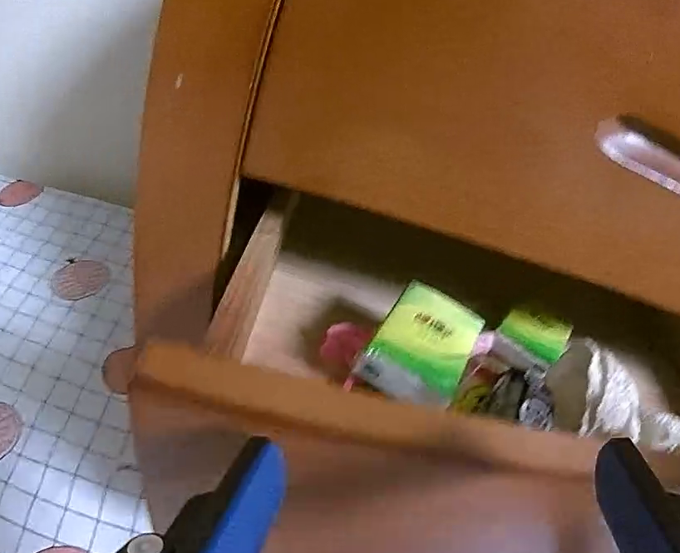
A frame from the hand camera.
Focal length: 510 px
**Say the depth of the surface at [71, 1]. A rough figure will do.**
Roughly 50 cm from the viewpoint.

**What's the distance between the surface at [421, 342] and the surface at [467, 142]? A rough figure will do.**
11 cm or so.

**closest to cam between the surface at [421, 342] and the surface at [647, 231]?**
The surface at [647, 231], I think.

**Find the distance between the surface at [105, 22] and the surface at [647, 231]. A rough figure will do.**
Estimated: 61 cm.

**Where along the depth axis is the surface at [467, 142], counting from the camera? A rough figure will do.**
It's about 20 cm away.

**distance from camera to the surface at [105, 22]? A rough figure will do.**
It's roughly 52 cm from the lens.

**Estimate depth: the surface at [500, 34]. A rough figure will do.**
Roughly 18 cm.

